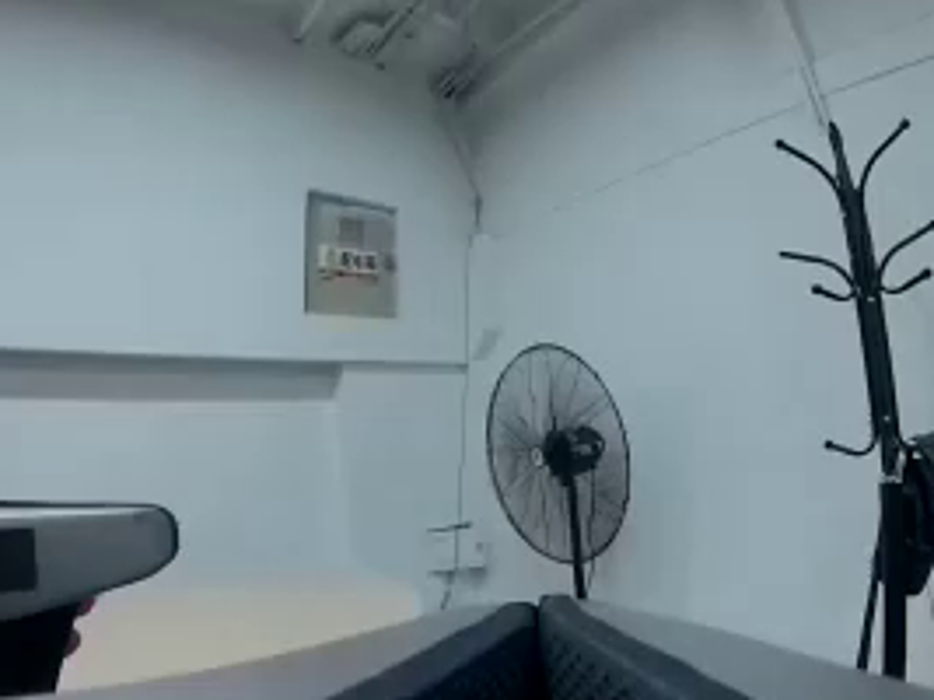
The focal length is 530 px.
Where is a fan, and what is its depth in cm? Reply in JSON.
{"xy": [561, 460], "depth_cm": 192.9}
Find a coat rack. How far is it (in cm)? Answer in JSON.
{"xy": [900, 558], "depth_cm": 94.1}
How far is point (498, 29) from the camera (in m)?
2.659
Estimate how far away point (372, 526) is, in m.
2.294
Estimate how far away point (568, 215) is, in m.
2.441
